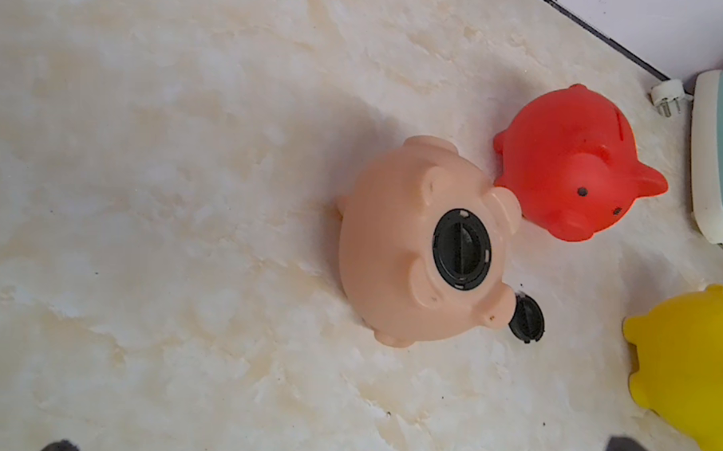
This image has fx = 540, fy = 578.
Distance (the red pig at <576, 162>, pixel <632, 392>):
20.8cm.
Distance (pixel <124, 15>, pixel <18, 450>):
25.0cm.
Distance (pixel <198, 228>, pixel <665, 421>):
41.2cm.
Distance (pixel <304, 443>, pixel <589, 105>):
31.3cm.
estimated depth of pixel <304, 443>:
33.1cm.
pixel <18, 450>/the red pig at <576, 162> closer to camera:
Pixel <18, 450>.
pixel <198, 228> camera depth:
33.3cm.
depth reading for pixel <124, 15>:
34.7cm.
